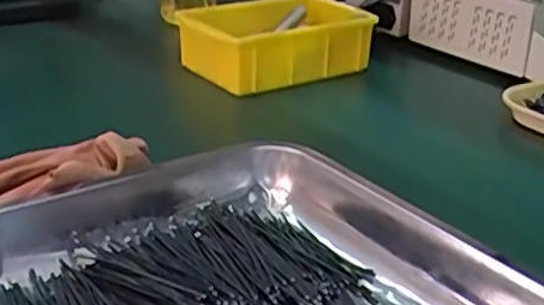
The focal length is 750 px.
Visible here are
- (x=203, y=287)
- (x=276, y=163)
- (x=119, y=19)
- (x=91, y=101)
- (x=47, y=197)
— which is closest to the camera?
(x=203, y=287)

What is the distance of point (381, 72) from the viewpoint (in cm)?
96.3

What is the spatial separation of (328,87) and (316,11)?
0.116 meters

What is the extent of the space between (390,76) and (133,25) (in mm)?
383

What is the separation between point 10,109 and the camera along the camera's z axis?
43.39 inches

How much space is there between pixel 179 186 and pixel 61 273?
10.6cm

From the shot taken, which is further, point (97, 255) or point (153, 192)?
point (153, 192)

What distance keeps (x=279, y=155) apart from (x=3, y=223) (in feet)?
0.631

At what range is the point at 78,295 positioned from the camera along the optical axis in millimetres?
432

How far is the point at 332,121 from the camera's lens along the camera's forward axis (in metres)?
0.862

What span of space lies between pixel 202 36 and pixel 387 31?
0.952 ft

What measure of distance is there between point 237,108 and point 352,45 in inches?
5.81

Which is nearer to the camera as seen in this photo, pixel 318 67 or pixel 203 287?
pixel 203 287

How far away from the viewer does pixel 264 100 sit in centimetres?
79.3

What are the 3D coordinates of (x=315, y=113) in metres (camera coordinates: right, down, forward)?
(0.048, -0.043, 0.835)

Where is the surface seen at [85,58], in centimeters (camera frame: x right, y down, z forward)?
(-25.7, -13.0, 104.9)

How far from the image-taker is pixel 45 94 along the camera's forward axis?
3.620ft

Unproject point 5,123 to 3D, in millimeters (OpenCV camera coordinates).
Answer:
(-391, -43, 1121)

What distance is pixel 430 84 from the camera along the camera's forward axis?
93.7 cm

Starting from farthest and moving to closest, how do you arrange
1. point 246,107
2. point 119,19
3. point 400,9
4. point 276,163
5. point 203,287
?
point 119,19
point 400,9
point 246,107
point 276,163
point 203,287

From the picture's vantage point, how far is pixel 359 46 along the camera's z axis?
2.722 feet

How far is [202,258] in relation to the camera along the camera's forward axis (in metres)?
0.444

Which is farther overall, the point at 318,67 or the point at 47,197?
the point at 318,67
